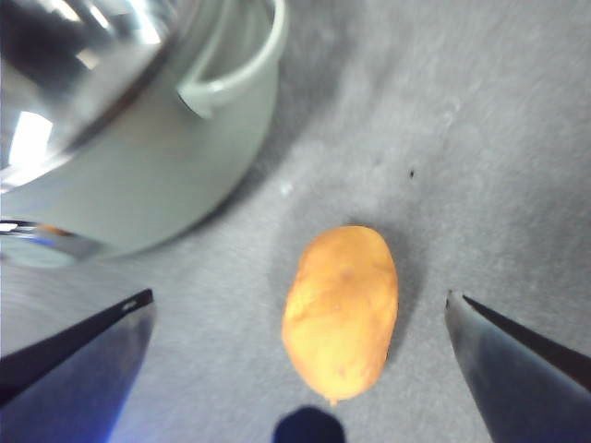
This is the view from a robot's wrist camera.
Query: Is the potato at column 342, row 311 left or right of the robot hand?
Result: right
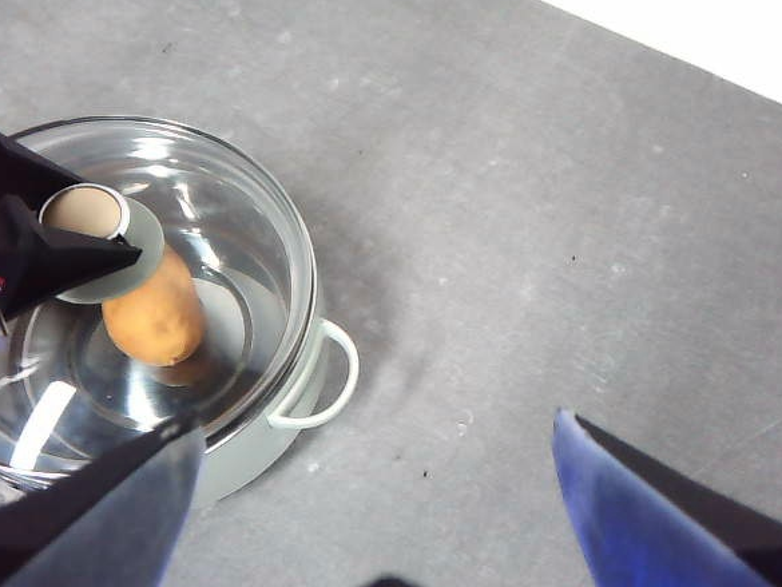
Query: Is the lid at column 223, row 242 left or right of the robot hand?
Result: left
